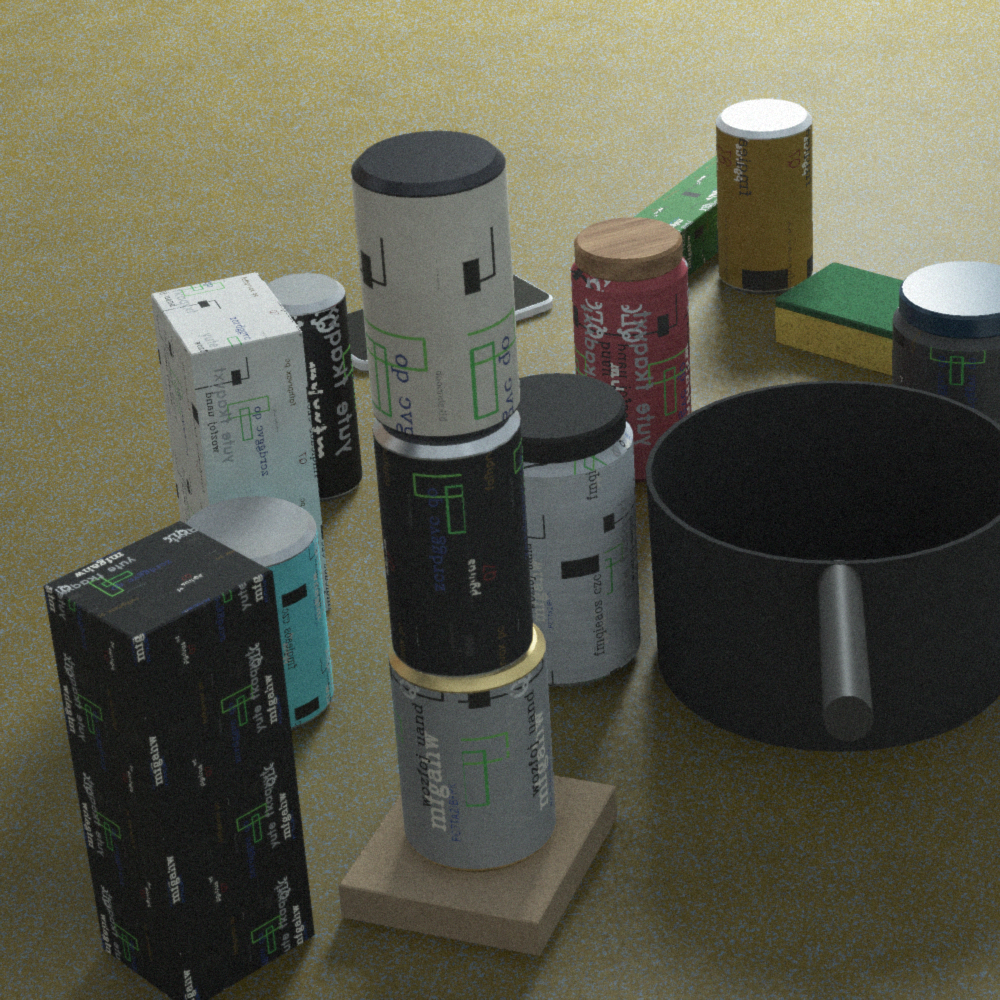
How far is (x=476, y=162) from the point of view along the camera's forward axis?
1.13 m

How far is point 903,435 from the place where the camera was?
1503mm

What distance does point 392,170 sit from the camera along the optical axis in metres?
1.13

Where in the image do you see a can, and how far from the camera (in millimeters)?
(437, 284), 1133 millimeters

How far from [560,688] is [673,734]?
76 millimetres

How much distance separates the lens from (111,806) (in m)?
1.22

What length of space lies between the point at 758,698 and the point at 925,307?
281 mm

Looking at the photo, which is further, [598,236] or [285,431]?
[598,236]

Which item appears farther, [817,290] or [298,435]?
[817,290]

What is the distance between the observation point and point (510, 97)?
88.00 inches

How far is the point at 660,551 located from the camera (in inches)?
55.46

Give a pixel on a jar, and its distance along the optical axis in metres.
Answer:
(634, 322), 1.590 metres

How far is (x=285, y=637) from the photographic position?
1403 millimetres

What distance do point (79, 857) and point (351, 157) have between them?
91.6 centimetres

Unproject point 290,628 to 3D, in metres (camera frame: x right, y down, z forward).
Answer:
(-0.109, 0.067, 1.403)

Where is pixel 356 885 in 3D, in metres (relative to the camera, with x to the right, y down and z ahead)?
(-0.068, 0.184, 1.282)

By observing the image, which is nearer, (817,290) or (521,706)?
(521,706)

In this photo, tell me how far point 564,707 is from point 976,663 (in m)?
0.22

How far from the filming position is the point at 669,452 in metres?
1.47
